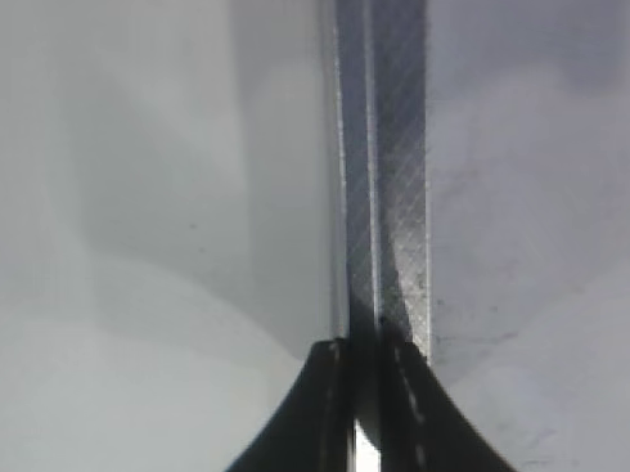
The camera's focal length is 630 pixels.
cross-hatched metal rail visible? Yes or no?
yes
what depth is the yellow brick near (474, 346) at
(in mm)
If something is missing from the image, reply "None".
None
